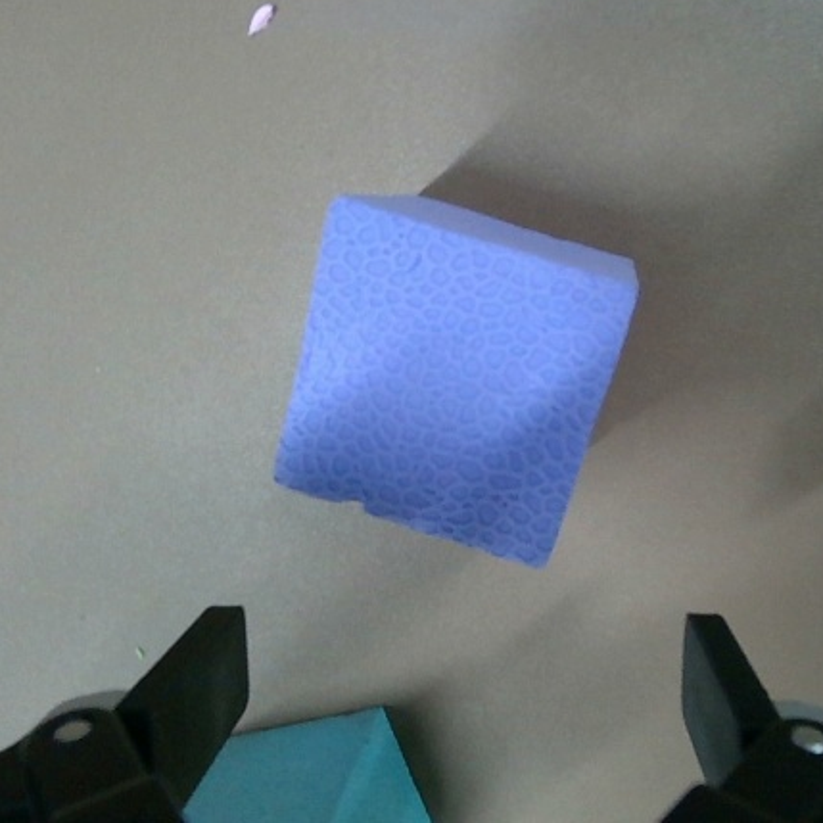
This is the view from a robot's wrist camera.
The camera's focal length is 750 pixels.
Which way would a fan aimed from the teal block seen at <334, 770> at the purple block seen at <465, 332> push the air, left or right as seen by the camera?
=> right
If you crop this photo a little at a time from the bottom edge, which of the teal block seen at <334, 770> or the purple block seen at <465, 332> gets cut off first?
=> the teal block
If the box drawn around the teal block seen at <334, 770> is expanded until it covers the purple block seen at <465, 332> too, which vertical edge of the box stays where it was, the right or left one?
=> left
